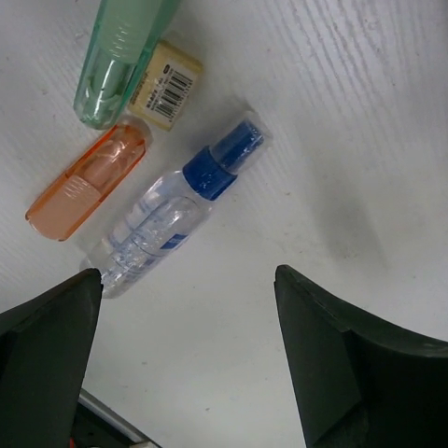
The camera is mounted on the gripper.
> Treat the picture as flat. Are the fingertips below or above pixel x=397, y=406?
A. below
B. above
B
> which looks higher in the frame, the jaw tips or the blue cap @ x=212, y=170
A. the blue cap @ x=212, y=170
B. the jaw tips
A
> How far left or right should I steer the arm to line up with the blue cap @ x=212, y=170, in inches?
Right: 0.4 inches.
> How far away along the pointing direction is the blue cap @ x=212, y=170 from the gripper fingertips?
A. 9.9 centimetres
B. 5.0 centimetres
B
